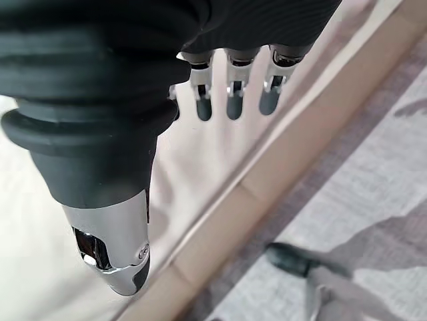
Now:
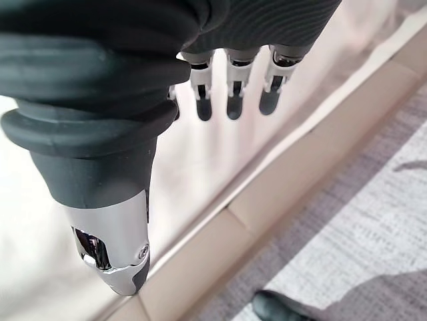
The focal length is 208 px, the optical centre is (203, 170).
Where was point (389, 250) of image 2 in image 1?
[384, 197]
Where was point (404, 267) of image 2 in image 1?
[396, 211]
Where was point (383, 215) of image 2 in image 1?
[379, 167]
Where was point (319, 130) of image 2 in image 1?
[323, 99]
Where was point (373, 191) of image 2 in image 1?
[370, 146]
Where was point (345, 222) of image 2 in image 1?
[344, 177]
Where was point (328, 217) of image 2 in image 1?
[329, 174]
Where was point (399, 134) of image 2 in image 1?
[398, 84]
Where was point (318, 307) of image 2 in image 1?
[321, 251]
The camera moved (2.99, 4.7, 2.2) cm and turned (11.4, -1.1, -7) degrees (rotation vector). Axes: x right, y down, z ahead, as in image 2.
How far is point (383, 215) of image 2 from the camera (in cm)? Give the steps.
Same point in image 1: (379, 167)
Lens distortion: small
With the camera's turn undone = (379, 167) rotated by (-11.4, 1.1, 7) degrees = (387, 232)
Parallax in y = 232 - 215 = 17 px
Pixels from centre = 232 - 170 = 62 px
Depth = (focal length * move down - pixels from centre * move ahead) / parallax = (208 * 4.7 - 62 * 2.2) / 17 = (977.6 - 136.4) / 17 = 841.2 / 17 = 49.5 cm
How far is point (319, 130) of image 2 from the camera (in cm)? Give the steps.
Same point in image 1: (323, 99)
Lens distortion: small
With the camera's turn undone = (323, 99) rotated by (-11.4, 1.1, 7) degrees = (329, 157)
Parallax in y = 157 - 130 = 27 px
Pixels from centre = 157 - 170 = -13 px
Depth = (focal length * move down - pixels from centre * move ahead) / parallax = (208 * 4.7 - (-13) * 2.2) / 27 = (977.6 - (-28.6)) / 27 = 1006.2 / 27 = 37.3 cm
